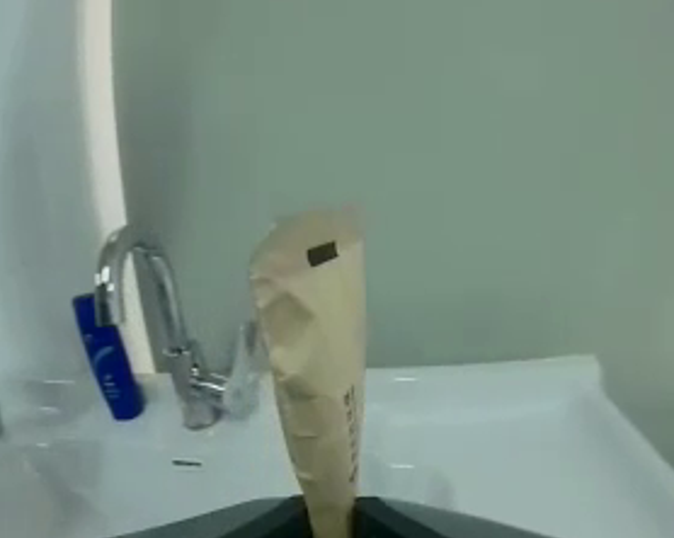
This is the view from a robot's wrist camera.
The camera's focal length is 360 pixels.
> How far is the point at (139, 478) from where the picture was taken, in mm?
376 millimetres
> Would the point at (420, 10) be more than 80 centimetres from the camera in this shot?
no
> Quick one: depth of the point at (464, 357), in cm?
56.1 centimetres
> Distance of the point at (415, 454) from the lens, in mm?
371 millimetres
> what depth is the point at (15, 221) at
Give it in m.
0.496 metres
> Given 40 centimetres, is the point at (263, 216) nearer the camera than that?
no
